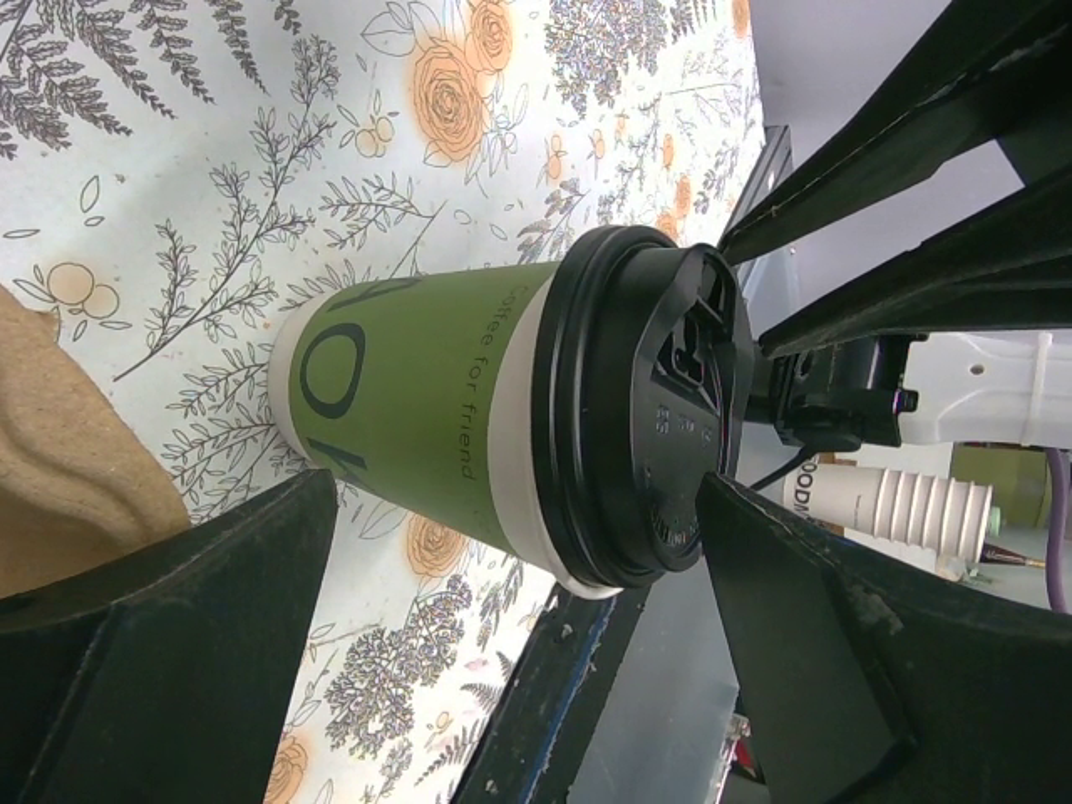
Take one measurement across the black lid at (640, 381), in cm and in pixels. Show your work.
Real size ≈ 8.3 cm
Edge pixels: (620, 584), (656, 229)
Size in the image = √((656 - 620)² + (584 - 229)²) = 357 px
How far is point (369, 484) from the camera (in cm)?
18.2
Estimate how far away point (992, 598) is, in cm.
7.9
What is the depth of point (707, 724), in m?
0.675
